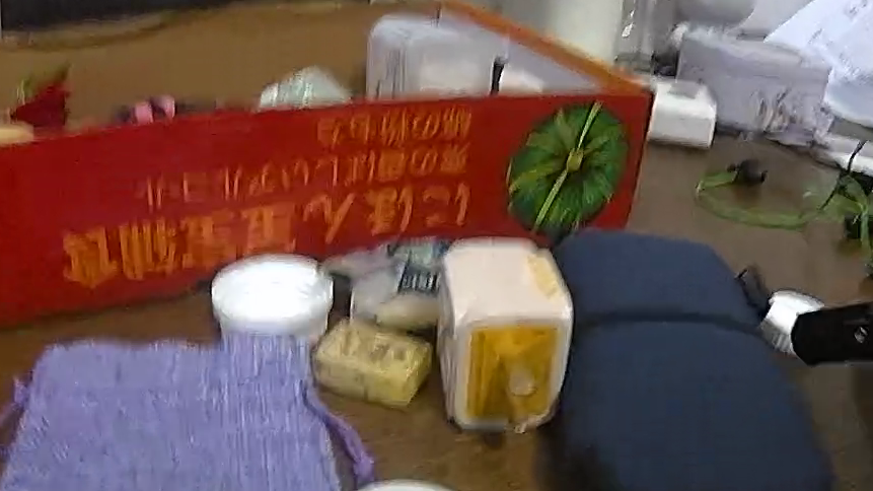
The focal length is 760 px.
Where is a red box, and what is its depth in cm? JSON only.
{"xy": [233, 252], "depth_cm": 26.2}
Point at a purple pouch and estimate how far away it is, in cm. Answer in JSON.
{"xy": [151, 444], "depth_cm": 19.3}
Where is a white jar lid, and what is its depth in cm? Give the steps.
Pixel: (270, 291)
Endpoints: (211, 292), (332, 302)
Size in the image = √((332 − 211)² + (302 − 292)²) = 121 px
Real size ≈ 4.1 cm
Depth = focal length × real size / size in the image = 760 × 4.1 / 121 = 25.8 cm
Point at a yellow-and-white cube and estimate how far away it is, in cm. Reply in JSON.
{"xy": [505, 344], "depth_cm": 20.5}
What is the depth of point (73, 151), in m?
0.215
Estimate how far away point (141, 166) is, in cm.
22.9
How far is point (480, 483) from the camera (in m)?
0.203
